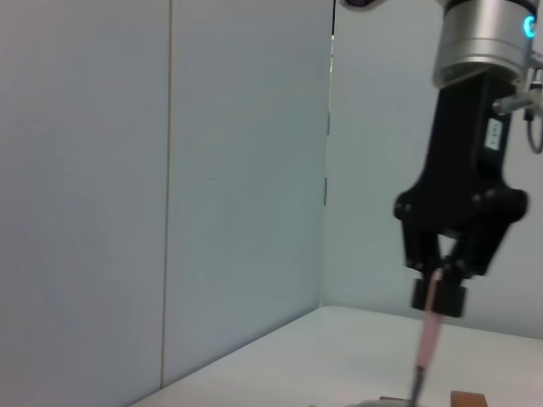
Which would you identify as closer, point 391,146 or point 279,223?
point 279,223

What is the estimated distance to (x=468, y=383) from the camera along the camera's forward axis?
2.240 feet

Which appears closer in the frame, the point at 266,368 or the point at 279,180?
the point at 266,368

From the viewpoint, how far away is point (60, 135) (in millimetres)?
490

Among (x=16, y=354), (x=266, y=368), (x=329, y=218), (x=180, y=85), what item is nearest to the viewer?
(x=16, y=354)

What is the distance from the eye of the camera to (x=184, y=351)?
0.668 metres

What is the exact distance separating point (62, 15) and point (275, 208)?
1.387ft

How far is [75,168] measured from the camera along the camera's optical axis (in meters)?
0.508

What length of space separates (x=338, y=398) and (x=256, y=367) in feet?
0.388

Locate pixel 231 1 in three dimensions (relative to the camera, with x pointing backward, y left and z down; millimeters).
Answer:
(-703, 45, -229)

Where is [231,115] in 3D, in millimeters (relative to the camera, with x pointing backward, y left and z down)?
(-718, 46, -103)

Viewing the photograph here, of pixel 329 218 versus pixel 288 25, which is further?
pixel 329 218

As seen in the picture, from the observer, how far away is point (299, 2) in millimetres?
859

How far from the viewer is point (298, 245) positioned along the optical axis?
921 millimetres

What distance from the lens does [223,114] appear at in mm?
702

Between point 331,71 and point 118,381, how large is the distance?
59.9 cm

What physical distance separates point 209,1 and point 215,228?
248 mm

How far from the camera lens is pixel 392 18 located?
3.073 feet

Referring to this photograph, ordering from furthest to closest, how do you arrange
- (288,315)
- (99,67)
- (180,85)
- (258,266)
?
(288,315)
(258,266)
(180,85)
(99,67)

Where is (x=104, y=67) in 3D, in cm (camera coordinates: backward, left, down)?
(-52.8, 14.2, -11.5)

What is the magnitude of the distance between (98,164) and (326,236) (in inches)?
21.18

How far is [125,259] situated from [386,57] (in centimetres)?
55.7

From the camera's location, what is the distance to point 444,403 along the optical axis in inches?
24.52
